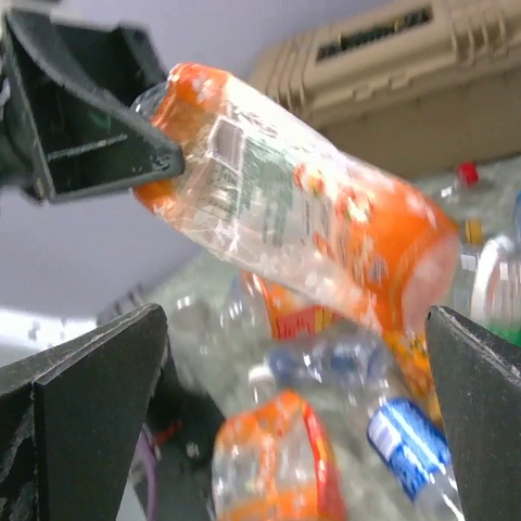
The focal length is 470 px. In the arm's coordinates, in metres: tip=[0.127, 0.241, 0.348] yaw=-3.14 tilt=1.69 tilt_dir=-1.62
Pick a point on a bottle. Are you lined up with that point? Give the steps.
Bottle: at (301, 223)
Spot straight below the gripper: below the picture
Gap right in the picture ≈ -0.004 m
Gap up in the picture ≈ 0.060 m
Picture right, in the arm's axes = (cos(yaw), sin(yaw)) = (cos(-3.14), sin(-3.14)) = (-1.000, -0.002)
Picture up, in the arm's axes = (-sin(yaw), cos(yaw)) = (0.002, -1.000)
Move = gap right * picture right + gap up * picture up = -0.004 * (-1.000, -0.002) + 0.060 * (0.002, -1.000) = (0.004, -0.060) m
New position = tip + move = (0.127, 0.241) + (0.004, -0.060) = (0.131, 0.181) m
Length of the move = sqrt(0.004^2 + (-0.060)^2) = 0.060 m
Lined up (within 0.02 m)? 0.060 >= 0.02, so no
